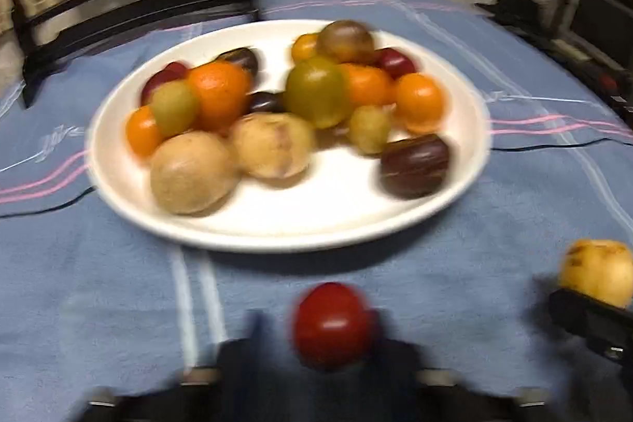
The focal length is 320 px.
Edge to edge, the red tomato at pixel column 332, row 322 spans 1.1 in.
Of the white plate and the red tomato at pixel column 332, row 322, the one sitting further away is the white plate.
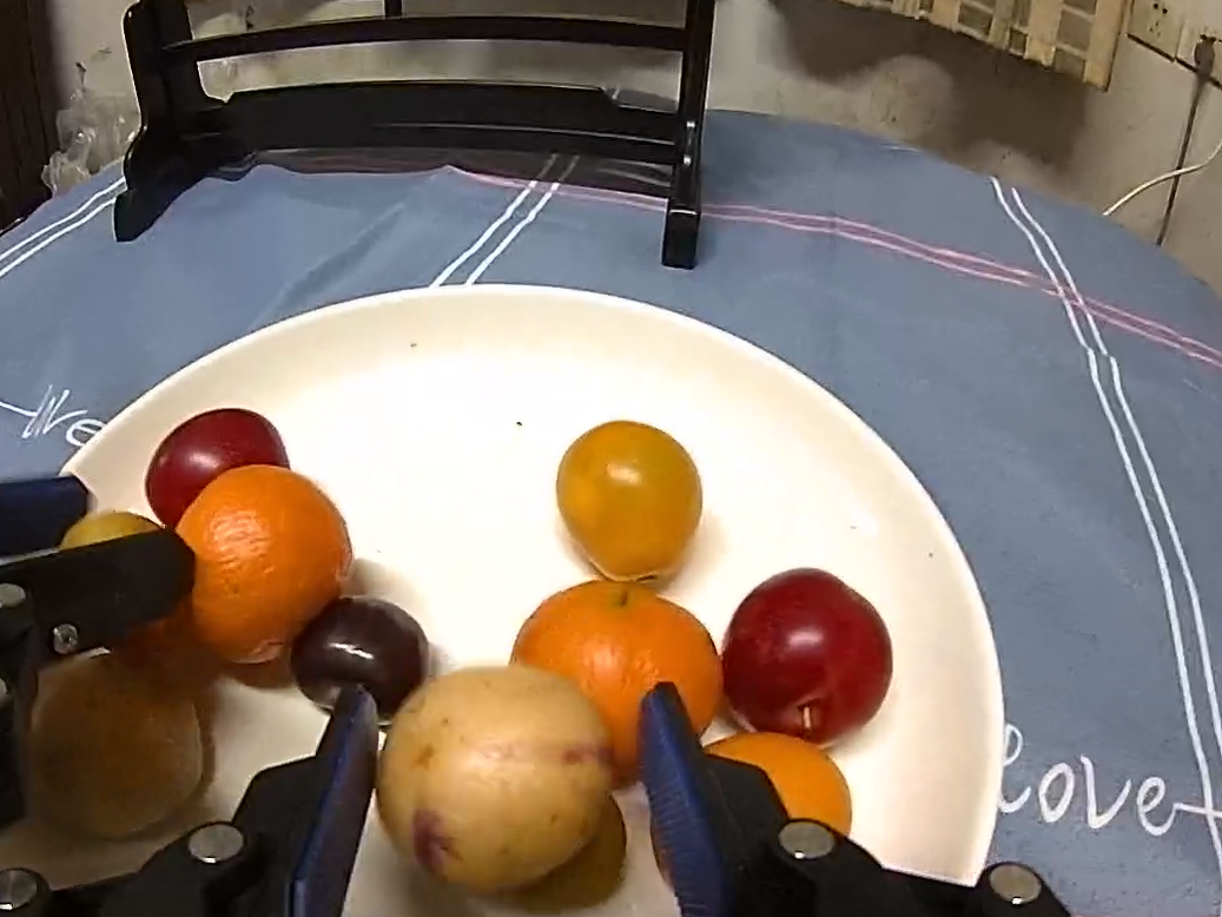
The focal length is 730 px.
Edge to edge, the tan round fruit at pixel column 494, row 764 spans 1.4 in.
